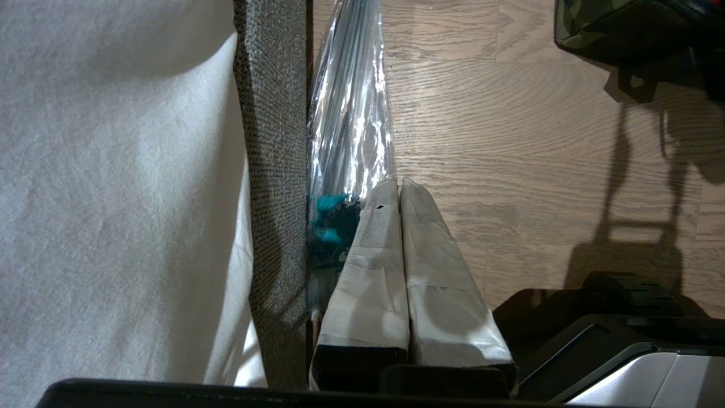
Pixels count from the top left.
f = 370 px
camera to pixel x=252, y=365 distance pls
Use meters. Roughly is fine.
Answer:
0.23 m
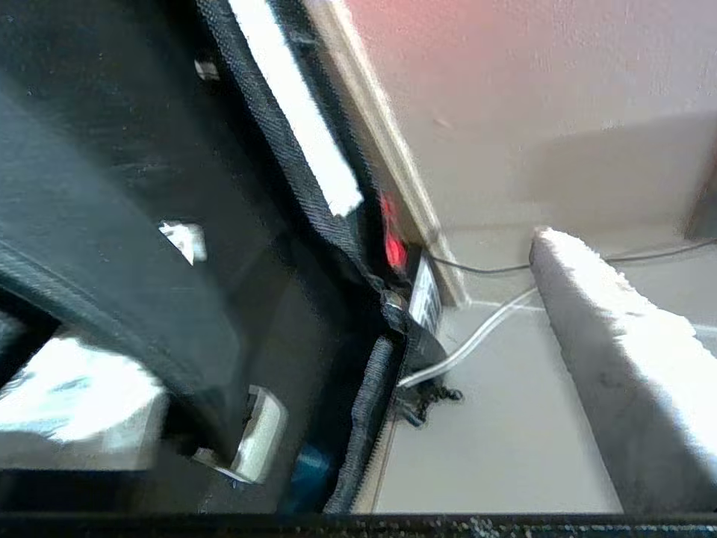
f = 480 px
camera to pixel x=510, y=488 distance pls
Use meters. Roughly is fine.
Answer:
0.63 m
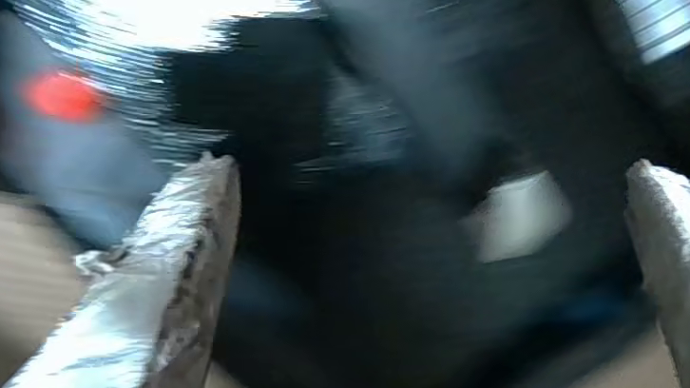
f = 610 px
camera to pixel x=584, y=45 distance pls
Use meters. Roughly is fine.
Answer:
0.22 m
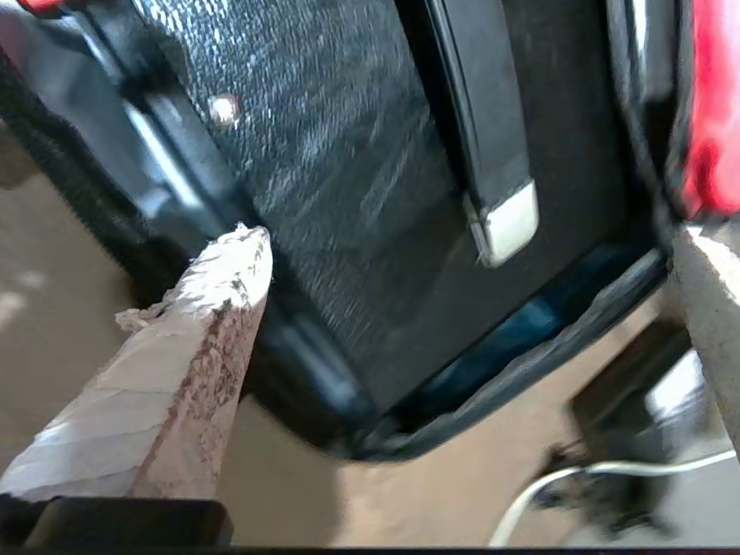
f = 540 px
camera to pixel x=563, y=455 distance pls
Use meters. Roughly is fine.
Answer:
0.57 m
